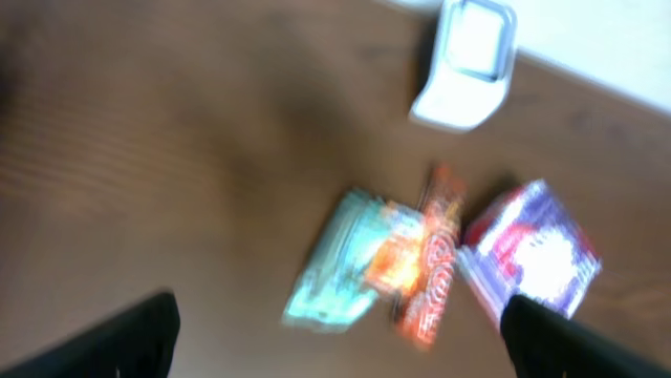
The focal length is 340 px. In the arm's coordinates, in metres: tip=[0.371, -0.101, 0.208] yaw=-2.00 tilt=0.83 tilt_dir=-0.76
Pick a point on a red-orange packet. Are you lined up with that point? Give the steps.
Red-orange packet: at (420, 310)
Where the gripper would land, going straight down: (252, 303)
Error right in the picture ≈ 0.151 m
Error up in the picture ≈ -0.006 m
Picture right, in the arm's axes = (cos(yaw), sin(yaw)) = (cos(-2.00), sin(-2.00)) = (-0.416, -0.909)
Picture up, in the arm's axes = (-sin(yaw), cos(yaw)) = (0.909, -0.416)
Move = error right × picture right + error up × picture up = 0.151 × (-0.416, -0.909) + (-0.006) × (0.909, -0.416) = (-0.068, -0.135) m
Target = tip + move = (0.371, -0.101) + (-0.068, -0.135) = (0.303, -0.236) m
Length of the move = √((-0.068)² + (-0.135)²) = 0.151 m
Lined up (within 0.02 m)? 0.151 ≥ 0.02, so no
